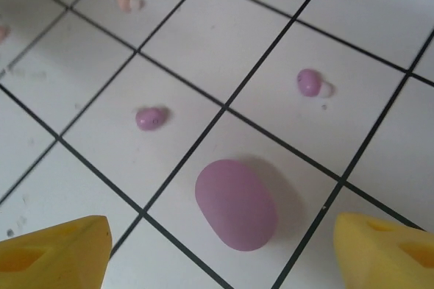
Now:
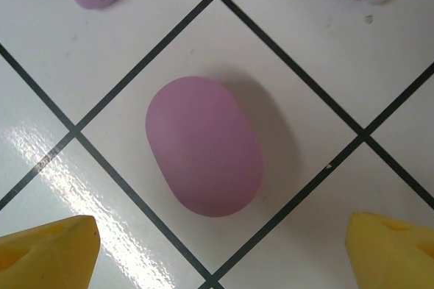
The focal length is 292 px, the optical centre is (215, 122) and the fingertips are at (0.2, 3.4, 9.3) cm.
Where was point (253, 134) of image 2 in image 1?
[266, 190]
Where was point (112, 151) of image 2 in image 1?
[171, 222]
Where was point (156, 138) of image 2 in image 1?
[203, 203]
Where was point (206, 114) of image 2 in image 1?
[234, 182]
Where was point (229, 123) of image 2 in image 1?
[250, 186]
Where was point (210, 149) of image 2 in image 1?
[240, 204]
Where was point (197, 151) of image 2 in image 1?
[232, 206]
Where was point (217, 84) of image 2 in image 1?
[238, 162]
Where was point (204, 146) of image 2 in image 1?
[236, 203]
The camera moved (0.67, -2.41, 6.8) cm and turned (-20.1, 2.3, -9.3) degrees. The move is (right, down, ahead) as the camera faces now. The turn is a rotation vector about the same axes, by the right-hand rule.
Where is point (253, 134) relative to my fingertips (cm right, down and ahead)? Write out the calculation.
Same point in image 1: (266, 190)
Lens distortion: small
Without the rotation = (266, 190) rotated by (20.1, -2.3, 9.3) degrees = (250, 93)
Disparity in y = 93 - 134 = -41 px
Pixels from centre = 93 - 122 = -29 px
Depth = (focal length * move down - pixels from centre * move ahead) / disparity = (292 * (-2.41) - (-29) * 6.8) / (-41) = (-703.72 - (-197.2)) / (-41) = -506.52 / (-41) = 12.4 cm
Right of the camera = (x - centre x) * depth / focal length = (253 - 215) * 12.4 / 292 = 1.6 cm
Down from the camera = (y - centre y) * depth / focal length = (134 - 122) * 12.4 / 292 = 0.5 cm
Offset = (right, down, depth) - fingertips = (1.6, 0.5, 12.4) - (0.2, 3.4, 9.3) = (1.4, -2.9, 3.1) cm
Between the fingers? no
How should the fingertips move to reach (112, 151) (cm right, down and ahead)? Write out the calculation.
Same point in image 1: (171, 222)
Lens distortion: small
Without the rotation = (171, 222) rotated by (20.1, -2.3, 9.3) degrees = (155, 108)
Disparity in x = 155 - 112 = 43 px
Pixels from centre = 155 - 215 = -60 px
Depth = (focal length * move right - pixels from centre * move ahead) / disparity = (292 * 0.67 - (-60) * 6.8) / 43 = (195.64 - (-408)) / 43 = 603.64 / 43 = 14.0 cm
Right of the camera = (x - centre x) * depth / focal length = (112 - 215) * 14.0 / 292 = -4.9 cm
Down from the camera = (y - centre y) * depth / focal length = (151 - 122) * 14.0 / 292 = 1.4 cm
Offset = (right, down, depth) - fingertips = (-4.9, 1.4, 14.0) - (0.2, 3.4, 9.3) = (-5.1, -2.0, 4.7) cm
Between the fingers? no
